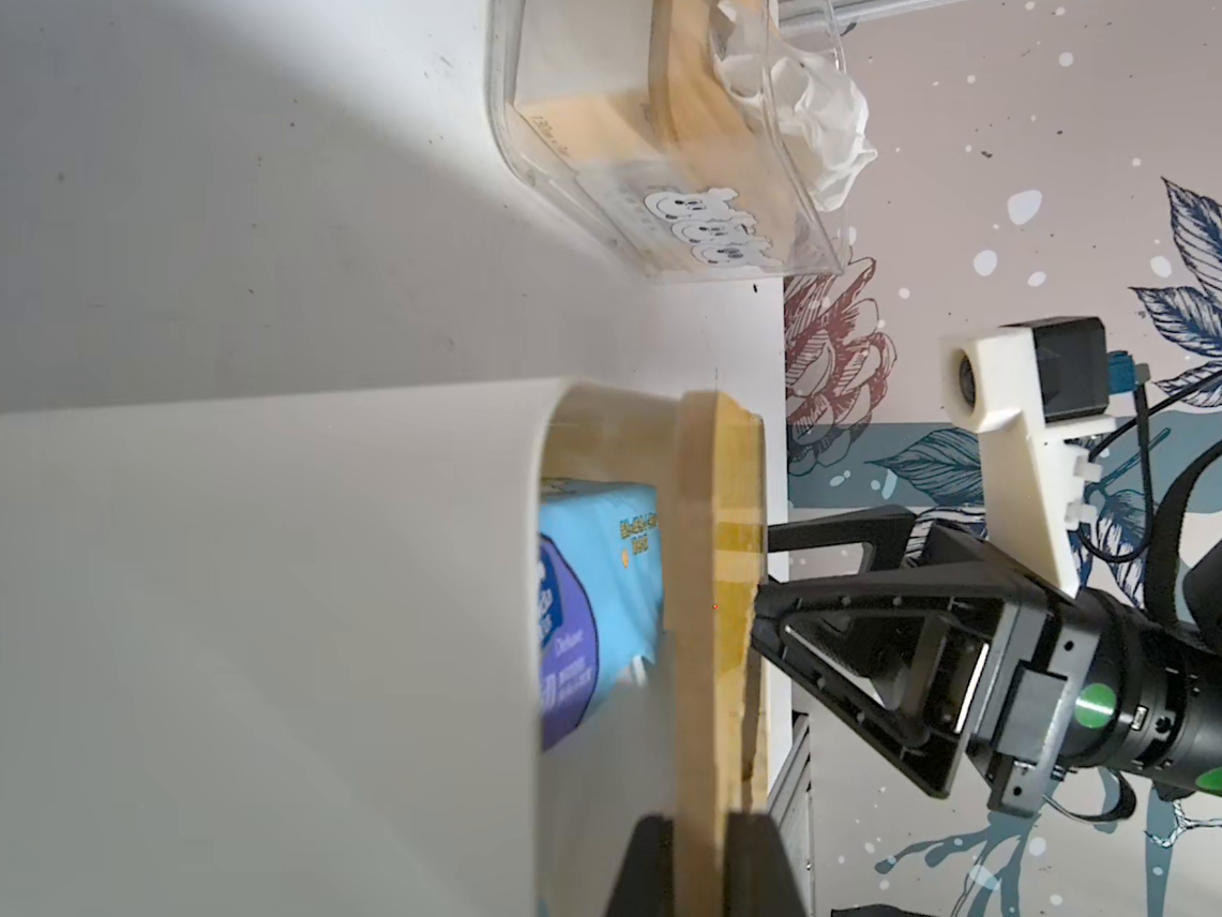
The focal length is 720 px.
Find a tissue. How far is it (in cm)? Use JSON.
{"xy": [824, 110], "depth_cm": 25.6}
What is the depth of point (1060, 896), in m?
0.739
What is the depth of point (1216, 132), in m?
0.668
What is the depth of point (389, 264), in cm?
22.0
